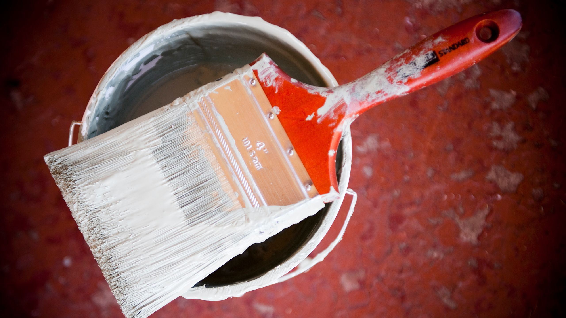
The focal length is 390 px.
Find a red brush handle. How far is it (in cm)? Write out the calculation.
Location: (375, 89)
Opposite edges: (287, 132), (520, 16)
Size in the image = sqrt((520 - 287)**2 + (132 - 16)**2) = 260 px
Physical size ~ 16.7 cm
Distance from the camera = focal length * physical size / size in the image = 390 * 16.7 / 260 = 25.1 cm
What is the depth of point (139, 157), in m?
0.255
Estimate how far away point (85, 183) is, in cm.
25.0
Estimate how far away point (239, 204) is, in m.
0.255
